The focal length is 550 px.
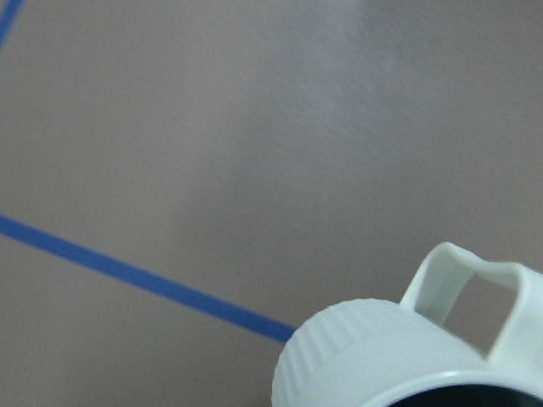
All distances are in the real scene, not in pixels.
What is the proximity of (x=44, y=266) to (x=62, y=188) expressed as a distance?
4.7 cm

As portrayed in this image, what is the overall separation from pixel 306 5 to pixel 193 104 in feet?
0.32

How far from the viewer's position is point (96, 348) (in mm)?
309

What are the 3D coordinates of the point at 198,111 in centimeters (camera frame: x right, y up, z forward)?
(-4.5, 5.7, 34.0)

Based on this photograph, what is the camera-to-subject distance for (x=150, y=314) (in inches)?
12.36

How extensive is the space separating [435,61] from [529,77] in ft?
0.19

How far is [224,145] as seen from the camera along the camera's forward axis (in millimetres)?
336

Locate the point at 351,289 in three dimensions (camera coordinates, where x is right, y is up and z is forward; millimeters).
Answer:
(46, -49, 321)

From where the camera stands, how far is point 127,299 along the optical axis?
31.5cm

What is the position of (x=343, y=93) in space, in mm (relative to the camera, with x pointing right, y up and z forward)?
(44, 68, 345)

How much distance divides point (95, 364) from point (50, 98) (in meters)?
0.16

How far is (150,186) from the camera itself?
329 millimetres

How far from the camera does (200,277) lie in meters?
0.32

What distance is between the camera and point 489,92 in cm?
34.8

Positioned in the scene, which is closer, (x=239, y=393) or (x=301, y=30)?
(x=239, y=393)

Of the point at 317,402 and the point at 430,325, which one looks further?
the point at 430,325

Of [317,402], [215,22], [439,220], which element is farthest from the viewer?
[215,22]

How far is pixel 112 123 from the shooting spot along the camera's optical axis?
337 mm

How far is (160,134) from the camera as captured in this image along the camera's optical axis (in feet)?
1.10

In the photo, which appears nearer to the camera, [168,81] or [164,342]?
[164,342]

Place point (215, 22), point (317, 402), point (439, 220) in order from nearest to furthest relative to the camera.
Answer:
point (317, 402), point (439, 220), point (215, 22)

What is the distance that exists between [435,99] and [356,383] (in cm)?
23.6

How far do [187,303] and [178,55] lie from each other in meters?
0.15
